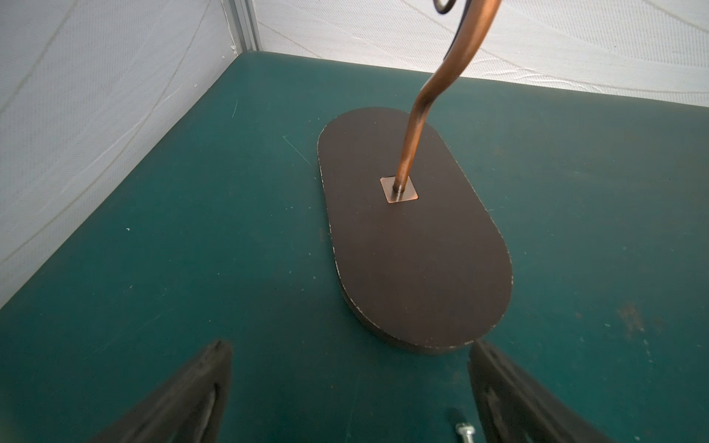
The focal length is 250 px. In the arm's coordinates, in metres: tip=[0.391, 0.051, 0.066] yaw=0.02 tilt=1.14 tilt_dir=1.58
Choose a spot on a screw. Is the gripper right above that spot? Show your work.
Screw: at (463, 429)
Where the gripper would land: (350, 377)
Offset right in the image ~ 0.058 m
Offset up in the image ~ -0.022 m
Image right, in the arm's axes = (cos(yaw), sin(yaw)) = (cos(0.02), sin(0.02)) = (1.000, 0.020)
Image up, in the arm's axes = (-sin(yaw), cos(yaw)) = (-0.020, 1.000)
Move = offset right * image right + offset up * image up = 0.058 * (1.000, 0.020) + (-0.022) * (-0.020, 1.000) = (0.058, -0.021) m
New position = tip + move = (0.391, 0.051) + (0.058, -0.021) = (0.449, 0.030) m
Distance to move = sqrt(0.058**2 + (-0.021)**2) = 0.062 m
Lined up (within 0.02 m)? 0.062 >= 0.02, so no
